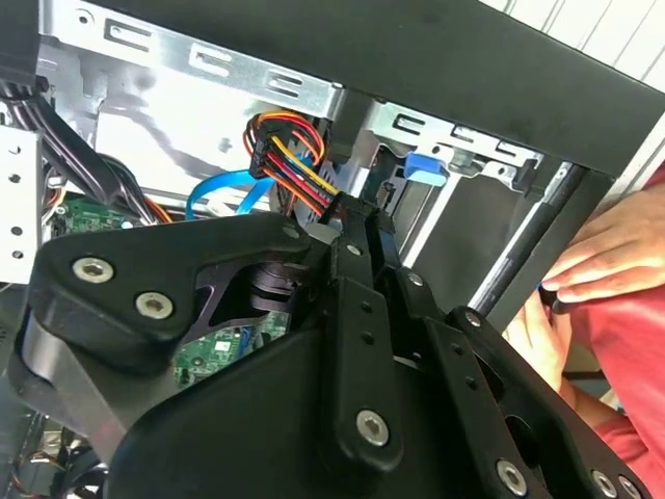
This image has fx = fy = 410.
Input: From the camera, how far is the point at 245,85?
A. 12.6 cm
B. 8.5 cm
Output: A.
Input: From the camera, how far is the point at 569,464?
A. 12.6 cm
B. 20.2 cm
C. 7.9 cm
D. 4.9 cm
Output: C.
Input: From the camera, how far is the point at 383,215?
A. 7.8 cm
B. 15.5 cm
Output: B.
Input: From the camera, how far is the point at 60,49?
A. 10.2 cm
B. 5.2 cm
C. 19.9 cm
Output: C.
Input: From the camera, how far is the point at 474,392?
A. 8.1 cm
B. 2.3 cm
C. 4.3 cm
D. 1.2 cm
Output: A.
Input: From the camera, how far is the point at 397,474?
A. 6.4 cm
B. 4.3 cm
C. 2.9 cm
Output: A.
